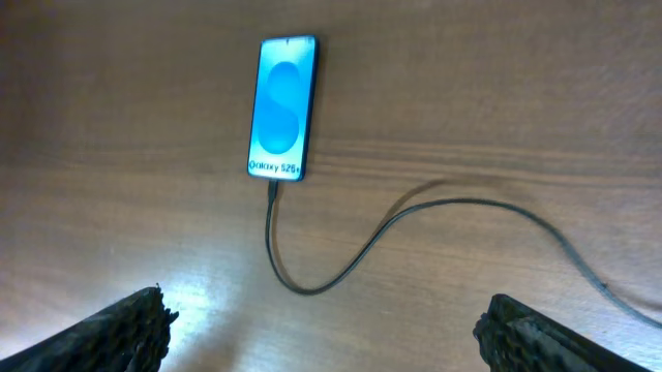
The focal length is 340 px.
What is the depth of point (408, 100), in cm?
32.8
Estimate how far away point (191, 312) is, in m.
0.435
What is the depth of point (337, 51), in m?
0.360
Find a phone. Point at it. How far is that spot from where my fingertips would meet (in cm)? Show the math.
Where the fingertips would meet: at (327, 308), depth ≈ 9.5 cm
Phone: at (288, 53), depth ≈ 37.4 cm
Forward = object depth - fingertip depth = 37.4 - 9.5 = 27.9 cm
Right of the fingertips ≈ -4.4 cm
Down from the fingertips ≈ -18.2 cm
Total distance = sqrt(forward^2 + right^2 + down^2) = sqrt(27.9^2 + (-4.4)^2 + (-18.2)^2) = 33.6 cm
